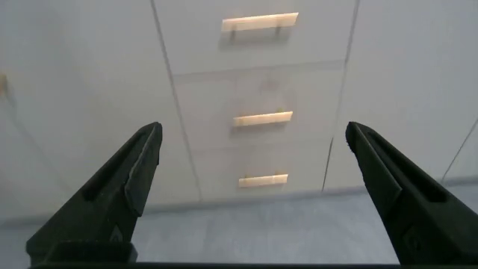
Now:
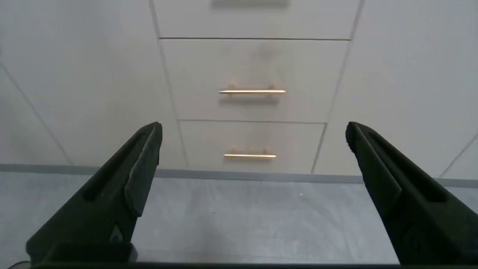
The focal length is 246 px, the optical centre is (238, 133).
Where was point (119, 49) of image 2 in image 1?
[133, 91]
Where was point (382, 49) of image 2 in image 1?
[375, 67]
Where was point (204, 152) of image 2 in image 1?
[216, 180]
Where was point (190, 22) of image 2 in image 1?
[201, 60]
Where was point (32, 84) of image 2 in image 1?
[46, 132]
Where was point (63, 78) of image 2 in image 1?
[77, 123]
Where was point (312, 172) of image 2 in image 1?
[323, 189]
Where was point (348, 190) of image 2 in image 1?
[360, 201]
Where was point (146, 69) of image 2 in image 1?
[159, 107]
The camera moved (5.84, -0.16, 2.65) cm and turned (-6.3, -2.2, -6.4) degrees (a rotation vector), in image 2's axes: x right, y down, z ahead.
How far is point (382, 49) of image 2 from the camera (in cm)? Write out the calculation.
In image 1: (375, 67)
Lens distortion: small
Without the rotation = (375, 67) rotated by (6.3, 2.2, 6.4) degrees = (401, 53)
Shift in x = 401 - 382 = 19 px
Pixels from centre = 401 - 238 = 163 px
Depth = (focal length * move right - pixels from centre * move ahead) / shift = (246 * 5.84 - 163 * 2.65) / 19 = (1436.64 - 431.95) / 19 = 1004.69 / 19 = 52.9 cm
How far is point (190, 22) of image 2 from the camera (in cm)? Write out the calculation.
In image 1: (201, 60)
Lens distortion: small
Without the rotation = (201, 60) rotated by (6.3, 2.2, 6.4) degrees = (219, 27)
Shift in x = 219 - 190 = 29 px
Pixels from centre = 219 - 238 = -19 px
Depth = (focal length * move right - pixels from centre * move ahead) / shift = (246 * 5.84 - (-19) * 2.65) / 29 = (1436.64 - (-50.35)) / 29 = 1486.99 / 29 = 51.3 cm
